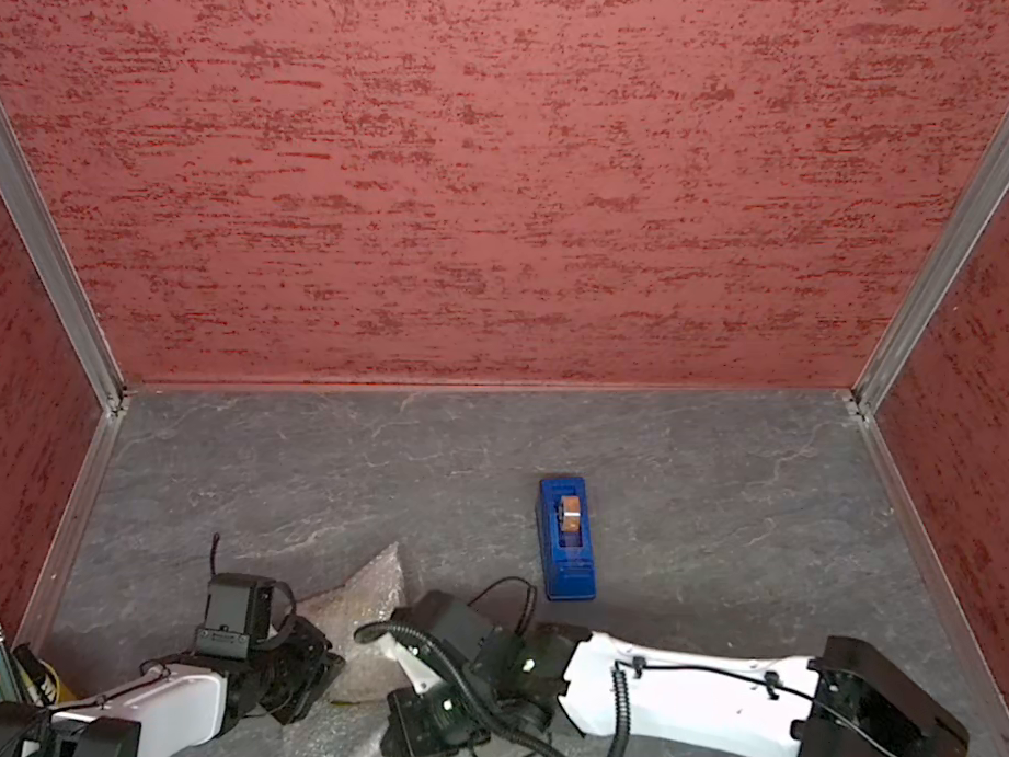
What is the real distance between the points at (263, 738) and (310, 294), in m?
0.600
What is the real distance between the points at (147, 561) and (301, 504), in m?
0.212
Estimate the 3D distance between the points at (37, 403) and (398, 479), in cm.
49.4
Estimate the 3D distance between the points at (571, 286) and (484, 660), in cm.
63.0
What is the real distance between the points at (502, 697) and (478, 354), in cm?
69.1
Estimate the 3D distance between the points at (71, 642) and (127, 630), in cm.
6.6
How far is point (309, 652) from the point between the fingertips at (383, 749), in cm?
12.7
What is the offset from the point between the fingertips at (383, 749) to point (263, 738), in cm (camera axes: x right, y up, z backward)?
-14.3, -1.8, -8.5
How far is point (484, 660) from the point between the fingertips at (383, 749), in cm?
22.1
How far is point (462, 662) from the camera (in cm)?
64.7
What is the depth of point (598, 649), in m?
0.600
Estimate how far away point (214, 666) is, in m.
0.685
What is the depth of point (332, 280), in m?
1.109
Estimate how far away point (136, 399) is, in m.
1.230
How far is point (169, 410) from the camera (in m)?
1.209
